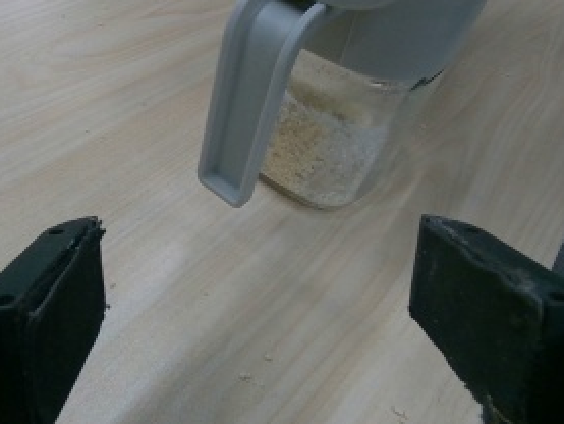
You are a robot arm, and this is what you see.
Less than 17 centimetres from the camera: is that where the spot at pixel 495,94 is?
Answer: No.
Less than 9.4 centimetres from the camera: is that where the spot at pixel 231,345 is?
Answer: No.
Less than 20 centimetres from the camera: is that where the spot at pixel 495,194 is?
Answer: No.
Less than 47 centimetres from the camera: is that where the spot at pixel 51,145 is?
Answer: Yes.
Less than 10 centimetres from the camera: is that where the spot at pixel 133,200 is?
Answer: No.
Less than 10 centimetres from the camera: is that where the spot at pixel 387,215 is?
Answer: No.
